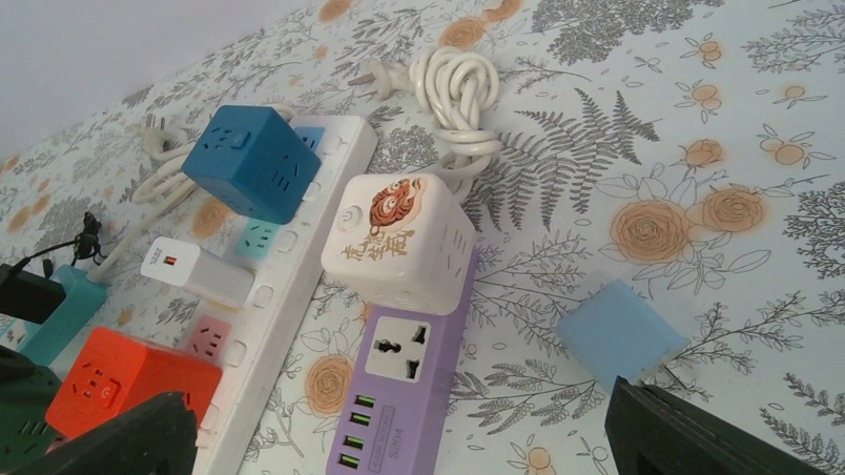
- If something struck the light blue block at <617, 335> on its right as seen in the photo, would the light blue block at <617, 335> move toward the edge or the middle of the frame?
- the middle
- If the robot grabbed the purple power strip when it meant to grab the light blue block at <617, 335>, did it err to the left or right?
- left
